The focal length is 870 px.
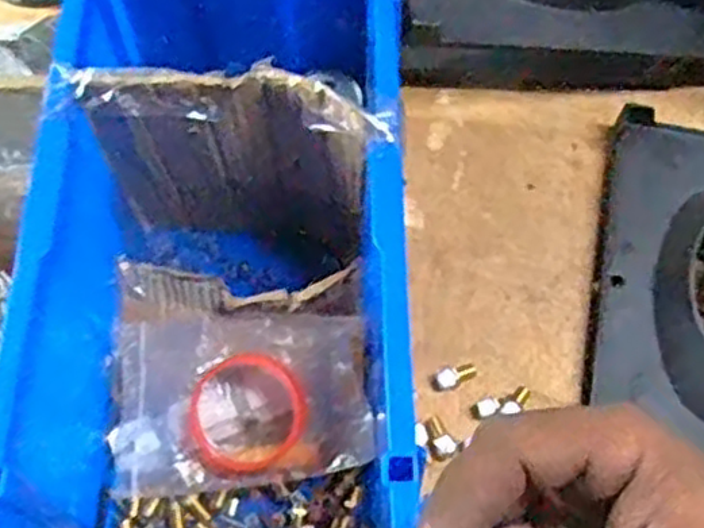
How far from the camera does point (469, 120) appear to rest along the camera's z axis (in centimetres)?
69.8

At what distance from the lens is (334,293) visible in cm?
54.4

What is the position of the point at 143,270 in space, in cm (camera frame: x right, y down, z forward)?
(-13.1, 0.4, 55.4)

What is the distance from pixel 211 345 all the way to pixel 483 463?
0.324 m

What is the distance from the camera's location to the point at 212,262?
2.027 feet

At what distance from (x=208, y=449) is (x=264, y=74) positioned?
22.2 cm

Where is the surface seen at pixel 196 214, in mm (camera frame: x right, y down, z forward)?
(-108, -35, 611)

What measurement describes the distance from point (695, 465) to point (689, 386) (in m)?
0.354

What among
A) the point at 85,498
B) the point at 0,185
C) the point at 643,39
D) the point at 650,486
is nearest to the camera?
the point at 650,486

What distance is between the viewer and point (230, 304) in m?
0.536

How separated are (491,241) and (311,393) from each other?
195mm

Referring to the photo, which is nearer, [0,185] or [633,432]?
[633,432]

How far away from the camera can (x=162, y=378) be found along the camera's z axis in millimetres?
551

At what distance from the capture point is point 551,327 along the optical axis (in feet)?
1.994

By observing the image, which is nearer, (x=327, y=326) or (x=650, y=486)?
(x=650, y=486)

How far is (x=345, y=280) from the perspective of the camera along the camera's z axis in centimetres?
54.1

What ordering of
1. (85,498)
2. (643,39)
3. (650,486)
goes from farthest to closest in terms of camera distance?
(643,39), (85,498), (650,486)

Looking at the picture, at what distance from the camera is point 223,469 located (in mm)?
521

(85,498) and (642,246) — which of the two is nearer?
(85,498)

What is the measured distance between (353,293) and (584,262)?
0.636 feet

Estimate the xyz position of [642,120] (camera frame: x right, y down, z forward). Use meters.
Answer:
(0.229, -0.113, 0.673)

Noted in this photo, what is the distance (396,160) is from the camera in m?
0.471

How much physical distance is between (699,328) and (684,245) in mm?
63
